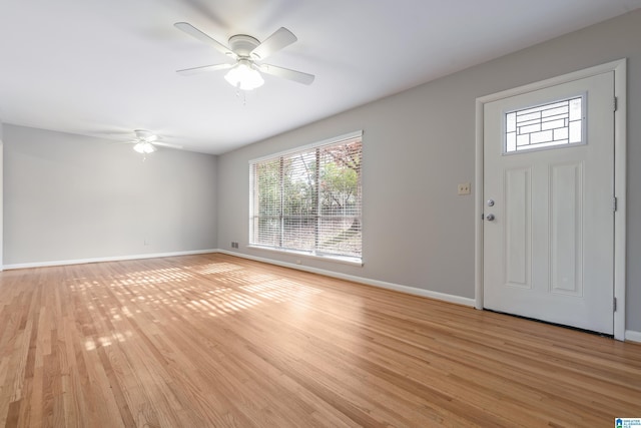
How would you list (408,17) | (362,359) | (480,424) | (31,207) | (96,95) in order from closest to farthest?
(480,424), (362,359), (408,17), (96,95), (31,207)

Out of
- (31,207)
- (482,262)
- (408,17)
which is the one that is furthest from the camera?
(31,207)

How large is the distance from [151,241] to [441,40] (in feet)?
22.7

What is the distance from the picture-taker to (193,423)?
1321mm

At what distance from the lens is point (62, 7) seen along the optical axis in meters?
2.18

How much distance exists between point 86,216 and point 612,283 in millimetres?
8086

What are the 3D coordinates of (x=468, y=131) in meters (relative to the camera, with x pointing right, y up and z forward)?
(1.63, 0.91, 3.09)

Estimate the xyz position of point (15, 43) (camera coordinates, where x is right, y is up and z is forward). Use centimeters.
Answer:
(-287, 160, 262)

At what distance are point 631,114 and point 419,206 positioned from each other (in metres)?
1.91

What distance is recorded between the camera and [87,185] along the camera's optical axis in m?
5.81

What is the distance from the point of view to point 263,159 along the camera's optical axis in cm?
611

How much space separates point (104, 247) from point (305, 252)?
449cm

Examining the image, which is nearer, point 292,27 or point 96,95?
point 292,27

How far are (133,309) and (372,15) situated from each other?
3638mm

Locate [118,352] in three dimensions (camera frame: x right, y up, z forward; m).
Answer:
(-1.46, -1.00, 2.02)

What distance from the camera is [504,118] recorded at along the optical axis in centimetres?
286

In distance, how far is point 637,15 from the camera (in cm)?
220

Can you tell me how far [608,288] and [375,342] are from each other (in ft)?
6.49

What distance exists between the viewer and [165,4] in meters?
2.16

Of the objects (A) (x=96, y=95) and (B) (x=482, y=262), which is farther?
(A) (x=96, y=95)

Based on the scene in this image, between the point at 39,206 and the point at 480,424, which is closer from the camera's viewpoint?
the point at 480,424

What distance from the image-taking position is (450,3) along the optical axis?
7.07ft

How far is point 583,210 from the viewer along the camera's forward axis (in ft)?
7.91
